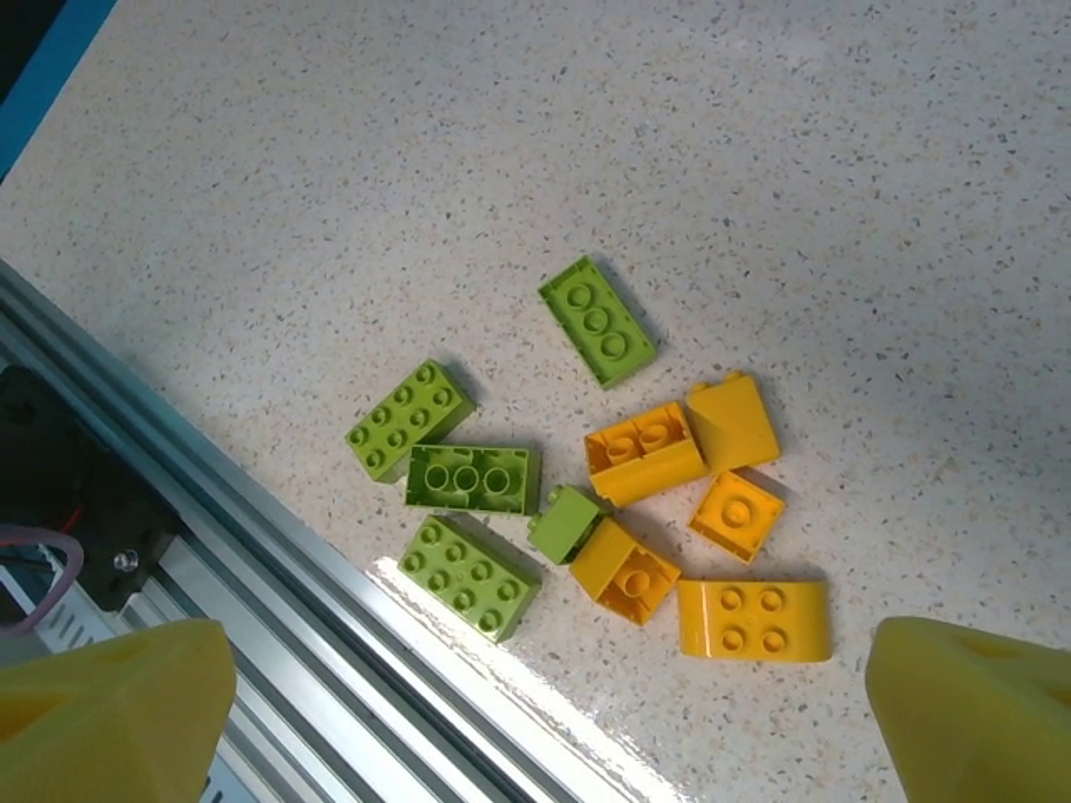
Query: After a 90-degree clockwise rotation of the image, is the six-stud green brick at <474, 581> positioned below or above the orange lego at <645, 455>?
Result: above
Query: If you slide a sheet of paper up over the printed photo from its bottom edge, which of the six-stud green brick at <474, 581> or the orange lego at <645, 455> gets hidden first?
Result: the six-stud green brick
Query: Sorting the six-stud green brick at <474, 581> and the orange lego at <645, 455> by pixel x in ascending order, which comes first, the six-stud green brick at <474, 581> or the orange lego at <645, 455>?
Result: the six-stud green brick
